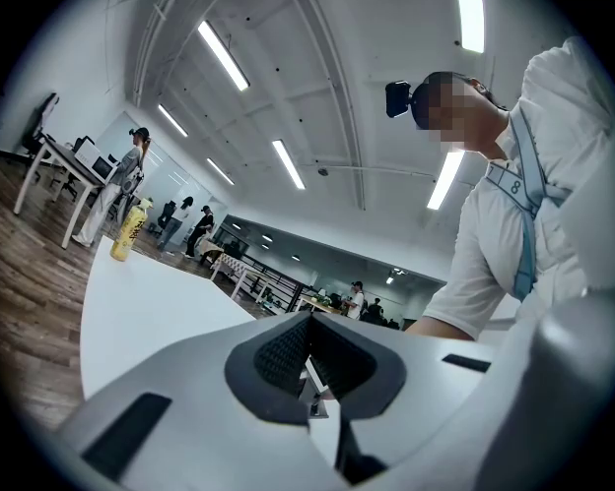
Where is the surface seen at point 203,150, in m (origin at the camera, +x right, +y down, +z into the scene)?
(-3.523, -3.215, 3.920)

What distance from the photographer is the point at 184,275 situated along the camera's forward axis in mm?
588

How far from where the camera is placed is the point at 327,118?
202.3 centimetres

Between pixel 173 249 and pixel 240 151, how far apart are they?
11.486 feet

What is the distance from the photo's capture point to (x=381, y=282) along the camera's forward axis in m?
4.827

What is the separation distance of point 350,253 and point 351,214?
1032 millimetres

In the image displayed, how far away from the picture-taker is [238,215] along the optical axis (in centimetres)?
543.9

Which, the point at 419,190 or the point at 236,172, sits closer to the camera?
the point at 419,190

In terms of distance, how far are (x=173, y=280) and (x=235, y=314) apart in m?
0.285

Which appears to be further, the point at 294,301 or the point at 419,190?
the point at 294,301

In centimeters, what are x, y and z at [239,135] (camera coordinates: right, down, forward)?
(-180.7, -293.0, 322.6)

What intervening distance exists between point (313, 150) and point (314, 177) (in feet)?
2.455

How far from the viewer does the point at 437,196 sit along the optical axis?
1.563 m

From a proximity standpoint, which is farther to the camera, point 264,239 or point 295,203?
point 264,239

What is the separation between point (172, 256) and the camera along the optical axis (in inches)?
114.92

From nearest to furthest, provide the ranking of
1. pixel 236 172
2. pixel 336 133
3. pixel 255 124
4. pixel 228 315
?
pixel 228 315 < pixel 336 133 < pixel 255 124 < pixel 236 172

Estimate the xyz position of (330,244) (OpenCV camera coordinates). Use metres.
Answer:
(0.557, -0.024, 3.549)

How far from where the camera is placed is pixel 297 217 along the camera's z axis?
4.224 metres

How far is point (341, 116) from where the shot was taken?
5.645ft

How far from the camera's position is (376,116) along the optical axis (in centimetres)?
154.1

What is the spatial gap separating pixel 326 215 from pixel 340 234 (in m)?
0.687

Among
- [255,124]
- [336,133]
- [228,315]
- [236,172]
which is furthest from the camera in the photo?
[236,172]

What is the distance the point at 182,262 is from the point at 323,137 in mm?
4175
